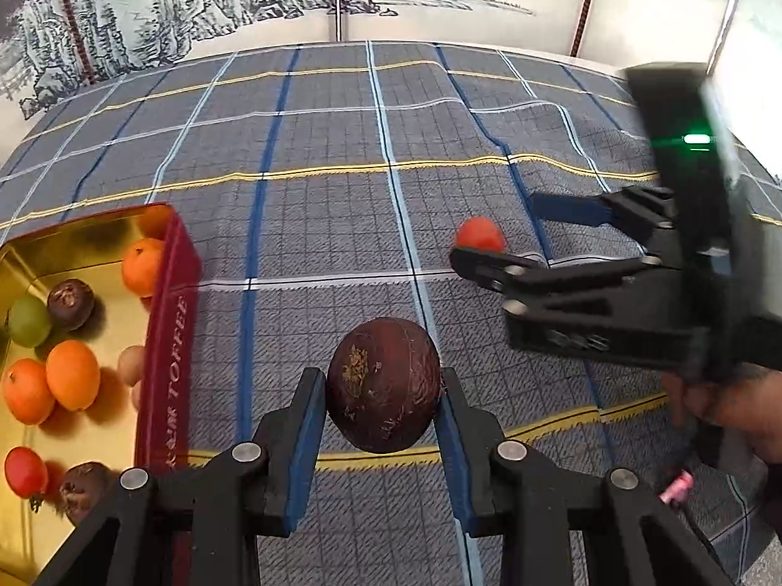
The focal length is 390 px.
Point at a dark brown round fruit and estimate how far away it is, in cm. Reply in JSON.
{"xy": [384, 373], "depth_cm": 10.4}
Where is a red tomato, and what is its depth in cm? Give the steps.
Position in the image: (477, 233)
Edges: (458, 229), (503, 236)
Span in pixels = √((503 − 458)² + (236 − 229)²) = 46 px
Real span ≈ 2.9 cm
Depth = focal length × real span / span in pixels = 390 × 2.9 / 46 = 24.6 cm
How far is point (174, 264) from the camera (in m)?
0.192
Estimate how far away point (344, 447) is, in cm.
17.7
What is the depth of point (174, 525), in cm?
5.9
